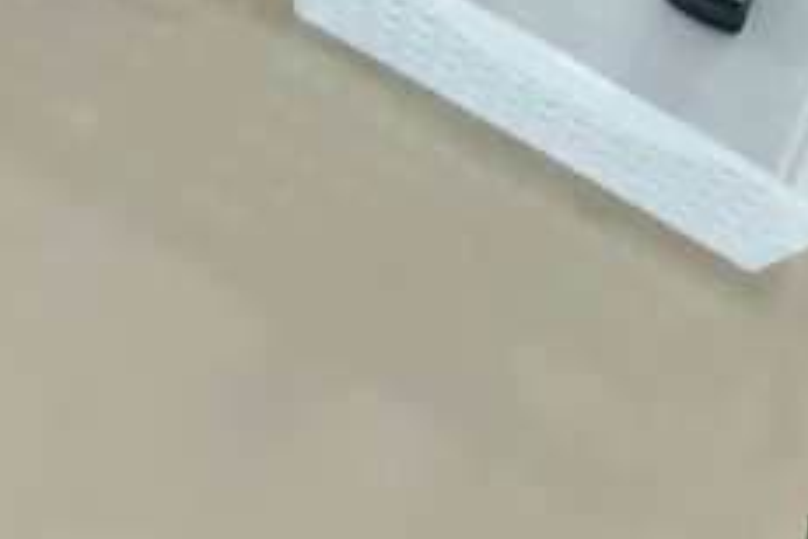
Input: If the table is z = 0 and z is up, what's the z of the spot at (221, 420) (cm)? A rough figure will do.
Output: 0 centimeters
